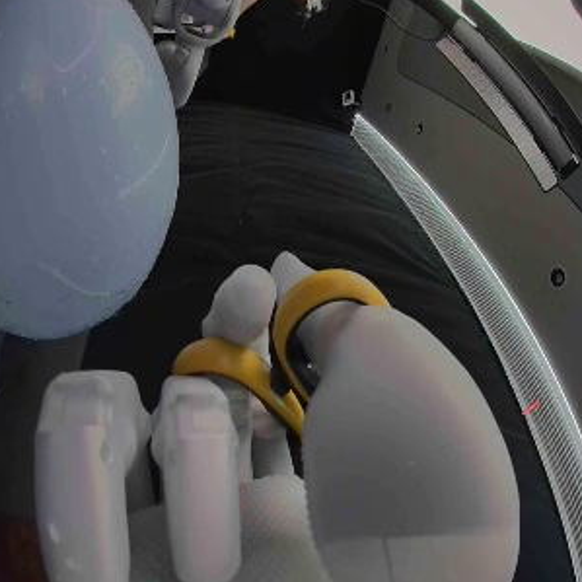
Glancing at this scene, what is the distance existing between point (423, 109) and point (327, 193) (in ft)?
3.338

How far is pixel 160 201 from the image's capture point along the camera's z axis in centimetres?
14.4

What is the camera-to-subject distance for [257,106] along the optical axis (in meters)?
2.350

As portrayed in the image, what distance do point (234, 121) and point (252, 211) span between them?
1129mm

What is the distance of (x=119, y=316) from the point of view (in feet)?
2.241

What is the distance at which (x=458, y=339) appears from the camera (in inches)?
42.27

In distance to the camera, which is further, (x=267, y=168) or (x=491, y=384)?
(x=267, y=168)

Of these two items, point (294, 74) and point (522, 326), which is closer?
point (522, 326)

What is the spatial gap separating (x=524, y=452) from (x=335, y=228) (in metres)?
1.235

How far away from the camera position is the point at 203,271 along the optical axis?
0.890 metres

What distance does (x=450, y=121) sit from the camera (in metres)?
1.477

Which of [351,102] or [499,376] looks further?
[351,102]

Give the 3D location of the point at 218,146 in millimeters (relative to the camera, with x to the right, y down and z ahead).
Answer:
(-449, -743, 1571)

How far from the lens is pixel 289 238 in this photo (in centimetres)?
114.9

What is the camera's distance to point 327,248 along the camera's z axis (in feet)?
3.892

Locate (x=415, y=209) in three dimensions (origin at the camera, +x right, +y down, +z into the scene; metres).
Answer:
(0.859, -0.482, 1.704)

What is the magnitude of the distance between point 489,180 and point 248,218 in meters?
1.336
